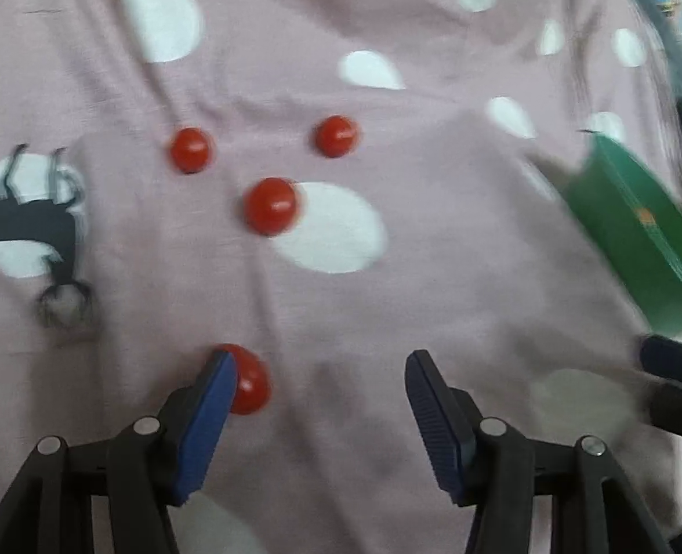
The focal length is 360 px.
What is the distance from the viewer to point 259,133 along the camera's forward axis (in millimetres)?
225

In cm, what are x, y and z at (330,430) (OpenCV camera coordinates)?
(-0.4, 6.3, 13.6)

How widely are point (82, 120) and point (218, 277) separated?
124 millimetres

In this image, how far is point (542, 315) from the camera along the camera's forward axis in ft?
0.65

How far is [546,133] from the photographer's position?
392 millimetres

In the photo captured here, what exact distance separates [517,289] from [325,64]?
0.747 ft

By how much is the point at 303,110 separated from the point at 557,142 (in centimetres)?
36.6

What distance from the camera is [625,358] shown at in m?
0.17

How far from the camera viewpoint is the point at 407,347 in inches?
6.68

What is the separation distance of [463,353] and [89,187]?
0.21 meters

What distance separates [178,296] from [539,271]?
219mm

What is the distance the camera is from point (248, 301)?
0.16 metres

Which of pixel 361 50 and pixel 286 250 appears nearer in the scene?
pixel 286 250

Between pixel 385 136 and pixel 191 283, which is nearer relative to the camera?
pixel 191 283

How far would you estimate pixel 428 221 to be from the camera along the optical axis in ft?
0.73

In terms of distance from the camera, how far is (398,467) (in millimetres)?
130

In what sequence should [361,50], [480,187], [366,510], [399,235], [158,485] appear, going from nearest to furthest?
1. [158,485]
2. [366,510]
3. [399,235]
4. [480,187]
5. [361,50]

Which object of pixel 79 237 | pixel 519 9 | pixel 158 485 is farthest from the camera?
pixel 519 9

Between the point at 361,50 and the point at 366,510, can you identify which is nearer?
the point at 366,510

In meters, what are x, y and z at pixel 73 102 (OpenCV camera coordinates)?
(-0.151, -0.098, 0.140)

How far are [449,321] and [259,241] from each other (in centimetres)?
11.0

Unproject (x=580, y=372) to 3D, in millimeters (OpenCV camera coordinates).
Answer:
(142, 57, 170)

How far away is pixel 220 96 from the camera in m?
0.20
